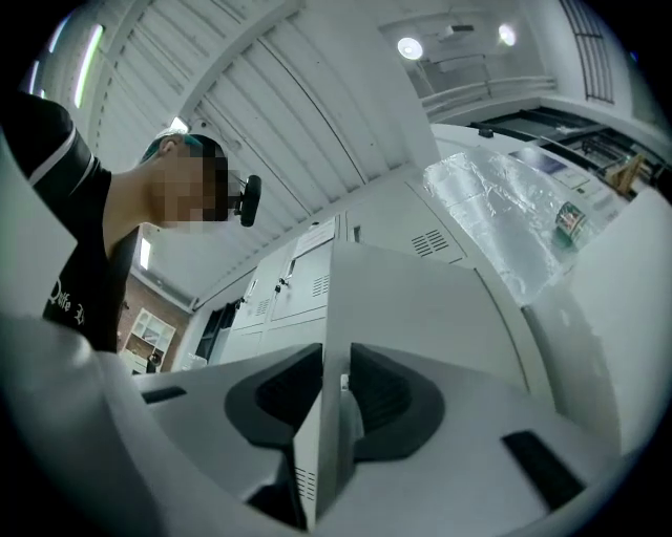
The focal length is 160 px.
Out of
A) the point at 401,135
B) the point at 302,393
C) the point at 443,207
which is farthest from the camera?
the point at 401,135

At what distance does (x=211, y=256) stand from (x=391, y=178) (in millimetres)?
2929

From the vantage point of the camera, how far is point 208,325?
301.3cm

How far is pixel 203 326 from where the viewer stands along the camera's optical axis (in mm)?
3019

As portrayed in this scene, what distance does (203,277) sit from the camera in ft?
9.049

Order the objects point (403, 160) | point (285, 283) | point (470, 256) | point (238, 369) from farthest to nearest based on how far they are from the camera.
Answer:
point (403, 160)
point (285, 283)
point (470, 256)
point (238, 369)

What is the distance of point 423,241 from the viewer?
1.085ft

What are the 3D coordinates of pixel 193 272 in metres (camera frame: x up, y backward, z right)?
(-0.118, -2.633, -2.920)

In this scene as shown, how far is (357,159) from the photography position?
1.390m

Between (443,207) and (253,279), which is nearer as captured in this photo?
(443,207)

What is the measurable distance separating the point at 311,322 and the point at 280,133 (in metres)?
1.683

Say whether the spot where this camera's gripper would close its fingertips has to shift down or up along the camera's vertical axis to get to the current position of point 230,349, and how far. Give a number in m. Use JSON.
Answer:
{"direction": "down", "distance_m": 0.282}

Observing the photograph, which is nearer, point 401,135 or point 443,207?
point 443,207

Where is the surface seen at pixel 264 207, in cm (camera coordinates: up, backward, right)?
(72.1, -176.3, -86.1)

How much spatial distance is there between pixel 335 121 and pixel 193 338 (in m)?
4.663

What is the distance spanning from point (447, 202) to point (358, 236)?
30.8 cm

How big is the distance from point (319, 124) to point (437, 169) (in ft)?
3.956

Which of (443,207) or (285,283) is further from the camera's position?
(285,283)

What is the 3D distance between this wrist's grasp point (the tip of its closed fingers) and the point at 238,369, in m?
0.061

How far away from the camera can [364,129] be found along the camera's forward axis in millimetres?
1171

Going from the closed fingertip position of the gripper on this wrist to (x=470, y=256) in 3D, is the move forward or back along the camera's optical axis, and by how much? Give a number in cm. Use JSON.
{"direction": "forward", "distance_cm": 13.6}

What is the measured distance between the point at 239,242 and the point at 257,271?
1691 millimetres

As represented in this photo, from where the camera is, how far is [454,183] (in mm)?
449

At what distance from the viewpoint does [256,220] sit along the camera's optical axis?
1.900 meters

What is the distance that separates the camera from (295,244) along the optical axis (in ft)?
2.396

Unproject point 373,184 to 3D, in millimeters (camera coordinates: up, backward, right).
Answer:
(850, -1499, 393)

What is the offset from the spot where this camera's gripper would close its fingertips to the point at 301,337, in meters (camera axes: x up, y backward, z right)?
(-0.122, -0.261, -0.075)
